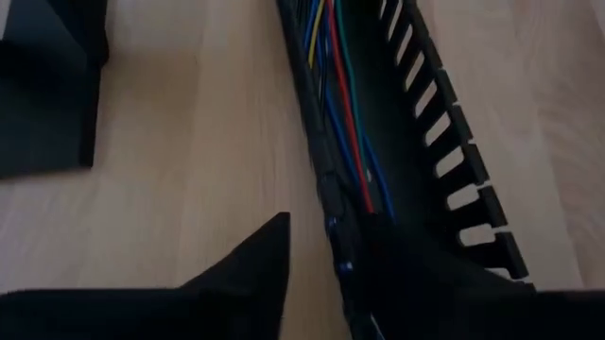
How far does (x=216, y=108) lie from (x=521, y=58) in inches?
6.29

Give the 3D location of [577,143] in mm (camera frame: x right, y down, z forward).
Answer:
(125, -14, 139)

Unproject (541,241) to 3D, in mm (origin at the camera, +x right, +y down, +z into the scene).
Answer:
(99, 29, 127)

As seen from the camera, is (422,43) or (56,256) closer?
(422,43)

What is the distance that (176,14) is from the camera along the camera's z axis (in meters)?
0.18

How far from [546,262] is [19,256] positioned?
229 mm

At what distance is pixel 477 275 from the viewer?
0.06m

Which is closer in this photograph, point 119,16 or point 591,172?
point 591,172

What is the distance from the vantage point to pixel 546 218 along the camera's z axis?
0.13m

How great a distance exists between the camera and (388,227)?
0.09 m

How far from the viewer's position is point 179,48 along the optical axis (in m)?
0.17

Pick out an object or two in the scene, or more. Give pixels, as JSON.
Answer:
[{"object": "cables", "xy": [345, 142]}]

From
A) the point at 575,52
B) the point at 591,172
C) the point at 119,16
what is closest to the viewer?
the point at 591,172

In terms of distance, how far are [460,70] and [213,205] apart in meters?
0.14

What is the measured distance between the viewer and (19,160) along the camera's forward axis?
0.15 metres

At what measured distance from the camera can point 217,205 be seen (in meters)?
0.14

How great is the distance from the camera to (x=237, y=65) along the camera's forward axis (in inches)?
6.46

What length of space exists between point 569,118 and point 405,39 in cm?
8.7
